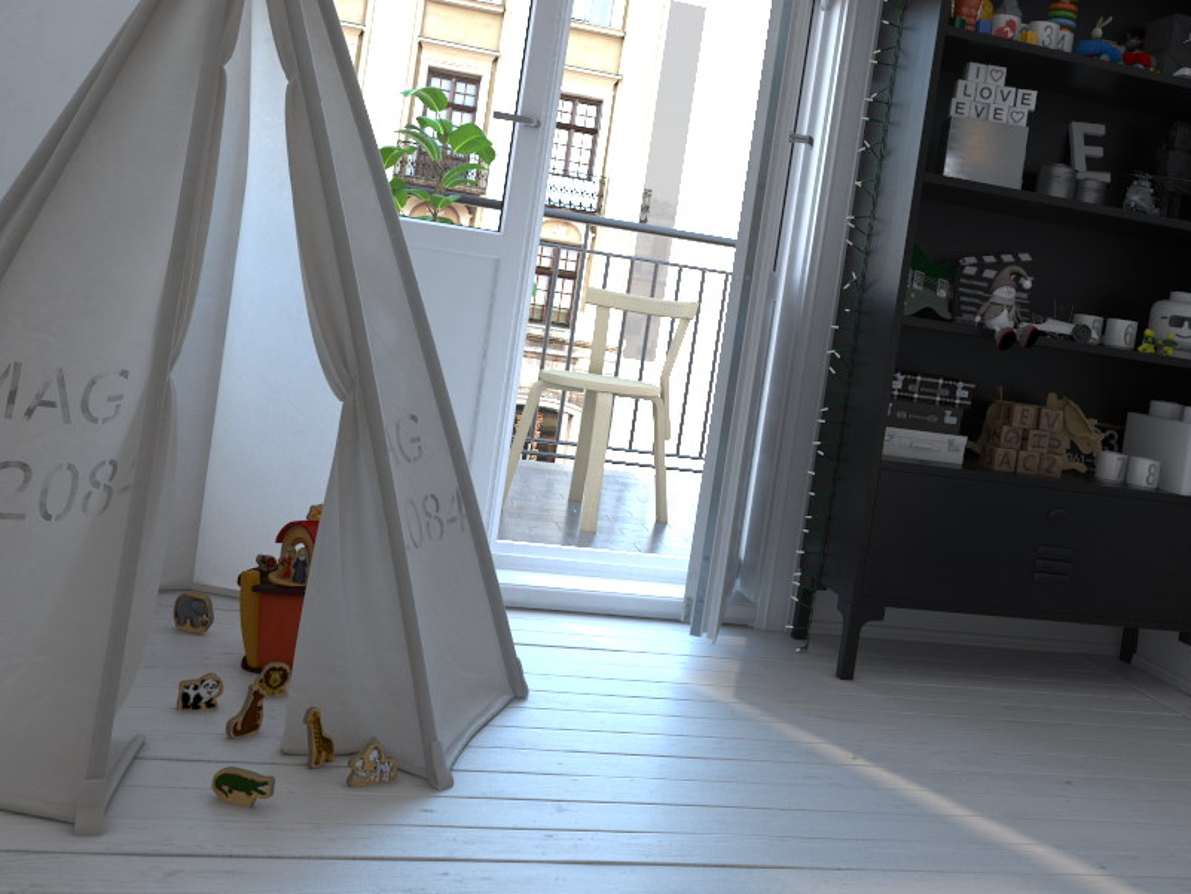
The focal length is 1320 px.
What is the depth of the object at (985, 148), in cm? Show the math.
Edge pixels: (946, 147), (1024, 160)
Physical size ≈ 17.4 cm
Apparent size = √((1024 − 946)² + (160 − 147)²) = 79 px
Distance = focal length × physical size / apparent size = 1320 × 17.4 / 79 = 290.7 cm
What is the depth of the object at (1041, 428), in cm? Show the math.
Edge pixels: (968, 443), (1096, 456)
Physical size ≈ 30.3 cm
Apparent size = √((1096 − 968)² + (456 − 443)²) = 129 px
Distance = focal length × physical size / apparent size = 1320 × 30.3 / 129 = 310.0 cm
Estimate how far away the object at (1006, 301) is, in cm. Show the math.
Edge pixels: (1006, 265), (1006, 349)
Physical size ≈ 18.0 cm
Apparent size = 349 − 265 = 84 px
Distance = focal length × physical size / apparent size = 1320 × 18.0 / 84 = 282.9 cm
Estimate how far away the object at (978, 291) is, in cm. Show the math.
Edge pixels: (953, 292), (1030, 292)
Physical size ≈ 17.9 cm
Apparent size = 1030 − 953 = 77 px
Distance = focal length × physical size / apparent size = 1320 × 17.9 / 77 = 306.9 cm
